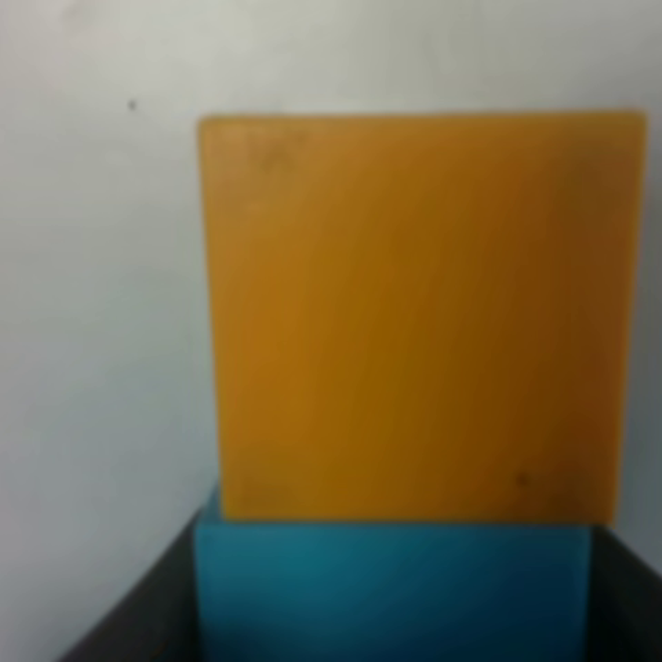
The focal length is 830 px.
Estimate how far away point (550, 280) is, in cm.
8.1
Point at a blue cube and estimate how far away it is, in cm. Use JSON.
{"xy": [290, 592], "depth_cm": 9.4}
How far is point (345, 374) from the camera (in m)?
0.084
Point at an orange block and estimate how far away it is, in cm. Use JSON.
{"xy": [422, 275], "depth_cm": 8.1}
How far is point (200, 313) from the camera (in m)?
0.108
